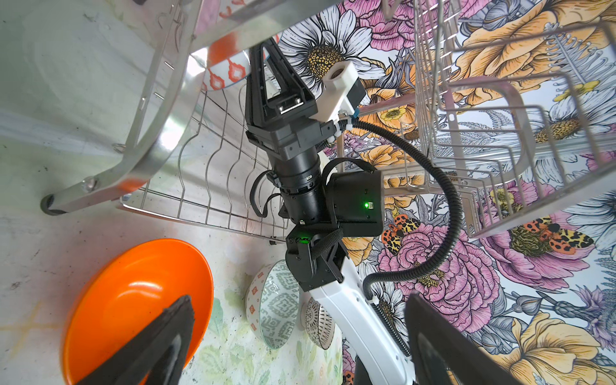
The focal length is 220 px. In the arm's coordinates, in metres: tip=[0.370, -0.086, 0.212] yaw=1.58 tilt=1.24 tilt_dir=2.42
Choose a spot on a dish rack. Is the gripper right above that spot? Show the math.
Dish rack: pixel (184, 174)
Where the gripper would land: (96, 289)
Offset right in the picture ≈ 0.072 m
Offset up in the picture ≈ 0.118 m
Picture right, in the arm's axes = (cos(yaw), sin(yaw)) = (cos(1.58), sin(1.58)) = (-0.009, 1.000)
Picture up, in the arm's axes = (-sin(yaw), cos(yaw)) = (-1.000, -0.009)
Move = offset right × picture right + offset up × picture up = 0.072 × (-0.009, 1.000) + 0.118 × (-1.000, -0.009) = (-0.119, 0.071) m
Goal = tip + move = (0.370, -0.086) + (-0.119, 0.071) = (0.251, -0.015) m
Distance to move = √((-0.119)² + 0.071²) = 0.139 m
Lined up (within 0.02 m)? 0.139 ≥ 0.02, so no
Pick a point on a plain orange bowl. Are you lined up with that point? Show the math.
Plain orange bowl: pixel (161, 270)
Where the gripper would land: (96, 289)
Offset right in the picture ≈ 0.046 m
Offset up in the picture ≈ 0.012 m
Picture right, in the arm's axes = (cos(yaw), sin(yaw)) = (cos(1.58), sin(1.58)) = (-0.009, 1.000)
Picture up, in the arm's axes = (-sin(yaw), cos(yaw)) = (-1.000, -0.009)
Move = offset right × picture right + offset up × picture up = 0.046 × (-0.009, 1.000) + 0.012 × (-1.000, -0.009) = (-0.012, 0.046) m
Goal = tip + move = (0.370, -0.086) + (-0.012, 0.046) = (0.358, -0.040) m
Distance to move = √((-0.012)² + 0.046²) = 0.048 m
Lined up (within 0.02 m)? 0.048 ≥ 0.02, so no
